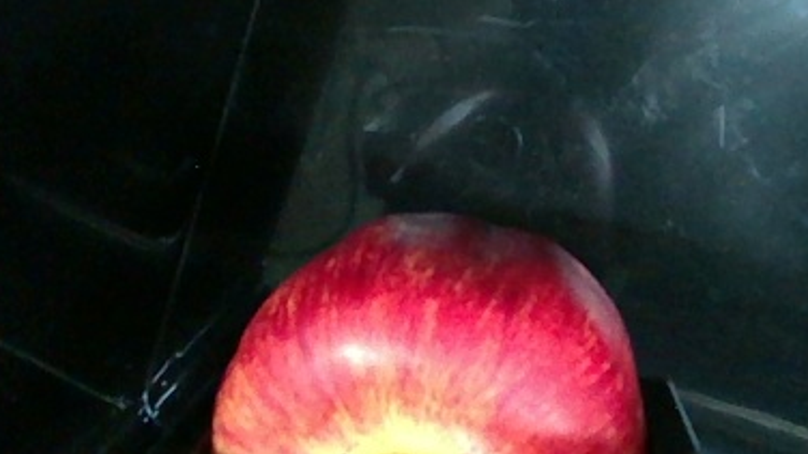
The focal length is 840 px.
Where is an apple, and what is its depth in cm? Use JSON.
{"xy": [430, 412], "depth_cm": 12.0}
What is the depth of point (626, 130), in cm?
19.2
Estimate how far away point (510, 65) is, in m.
0.192
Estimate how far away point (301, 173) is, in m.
0.204
